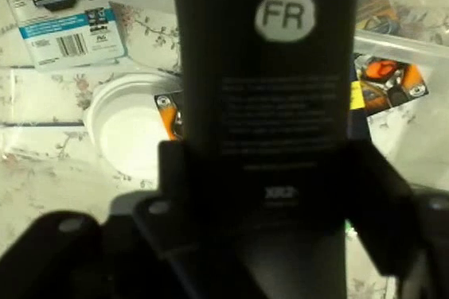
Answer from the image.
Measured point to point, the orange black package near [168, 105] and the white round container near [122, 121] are 6 cm apart.
